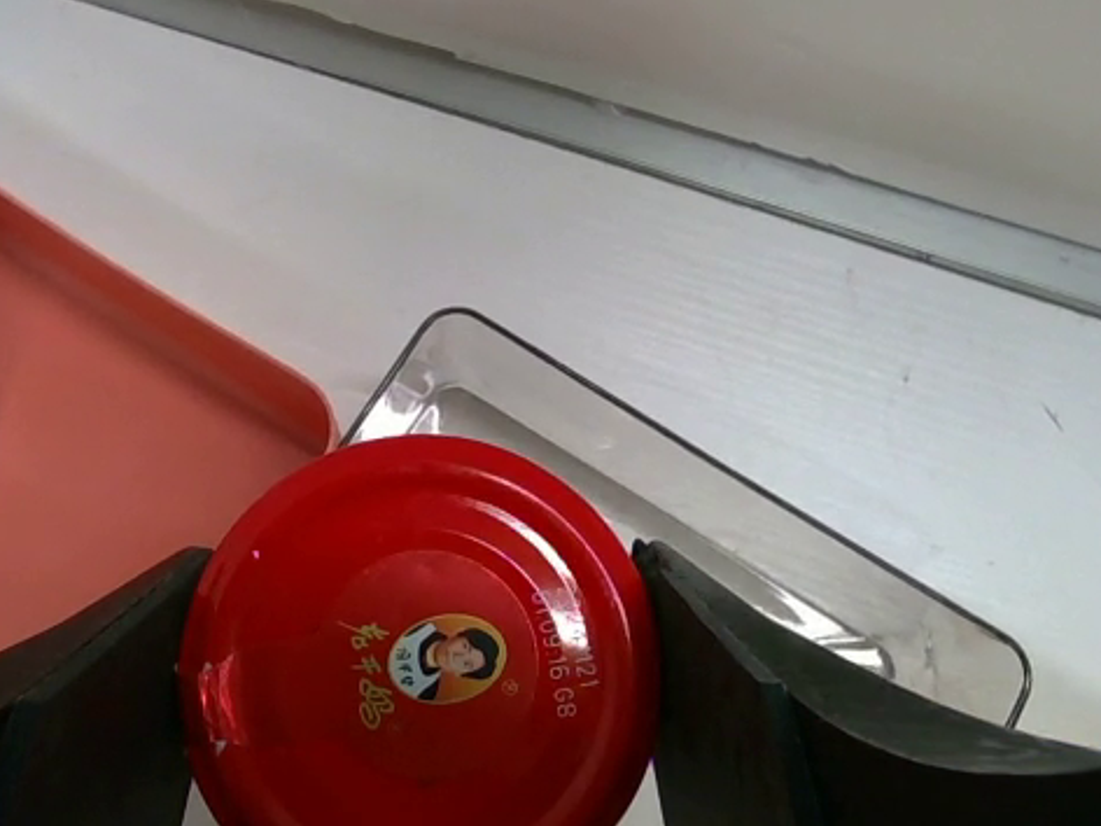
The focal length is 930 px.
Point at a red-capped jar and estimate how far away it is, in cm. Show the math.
Pixel: (421, 649)
Endpoints: (188, 714), (655, 653)
Size in pixels = √((655 − 188)² + (714 − 653)²) = 471 px
Physical size ≈ 6.2 cm
Distance from the camera = focal length × physical size / size in pixels = 930 × 6.2 / 471 = 12.2 cm
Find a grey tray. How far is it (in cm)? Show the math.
Pixel: (467, 379)
Endpoints: (391, 369), (1017, 644)
Size in pixels = √((1017 − 391)² + (644 − 369)²) = 684 px
Physical size ≈ 19.7 cm
Distance from the camera = focal length × physical size / size in pixels = 930 × 19.7 / 684 = 26.8 cm
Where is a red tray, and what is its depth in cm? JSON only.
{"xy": [141, 421], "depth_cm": 27.1}
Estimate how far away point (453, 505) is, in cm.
12.7
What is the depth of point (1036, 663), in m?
0.261
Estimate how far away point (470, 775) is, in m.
0.118
